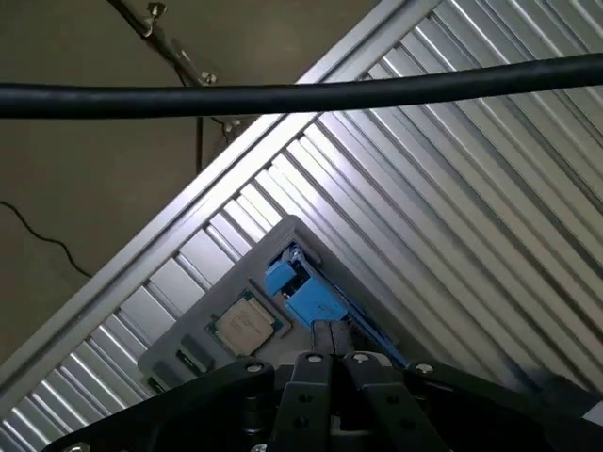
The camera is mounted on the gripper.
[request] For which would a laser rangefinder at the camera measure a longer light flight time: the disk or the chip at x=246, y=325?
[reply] The chip
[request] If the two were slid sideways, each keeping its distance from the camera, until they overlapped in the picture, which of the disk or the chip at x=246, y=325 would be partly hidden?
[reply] The chip
